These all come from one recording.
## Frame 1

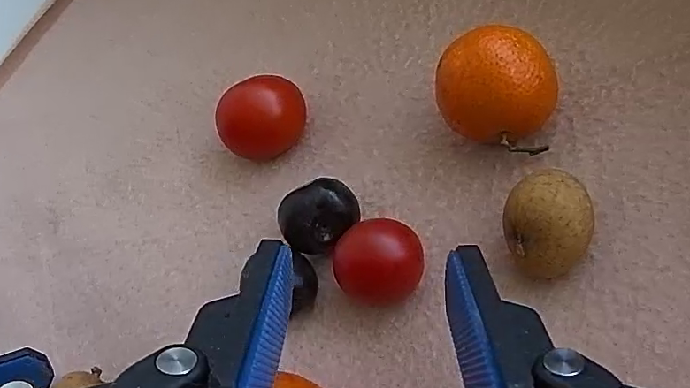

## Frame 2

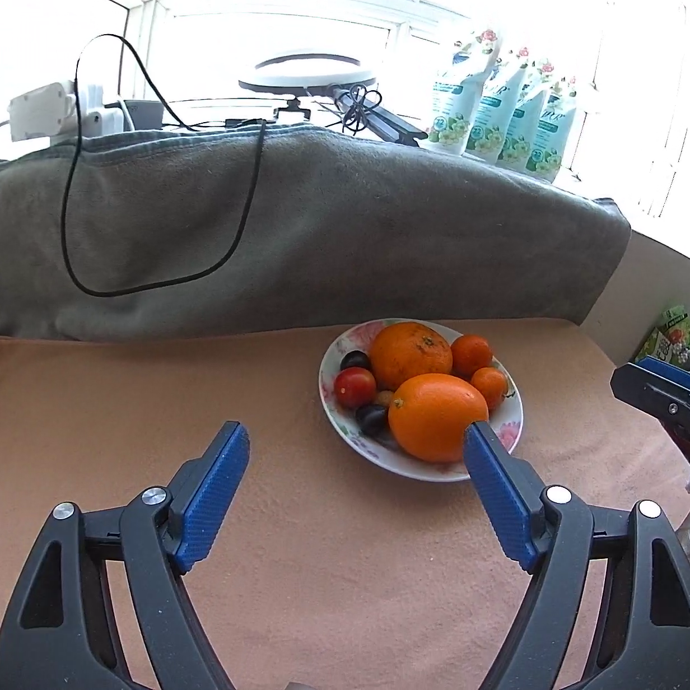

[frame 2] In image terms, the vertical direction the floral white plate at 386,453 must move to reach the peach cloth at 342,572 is down.
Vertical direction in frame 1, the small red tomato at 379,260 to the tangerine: up.
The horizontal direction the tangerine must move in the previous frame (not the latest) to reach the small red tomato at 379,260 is left.
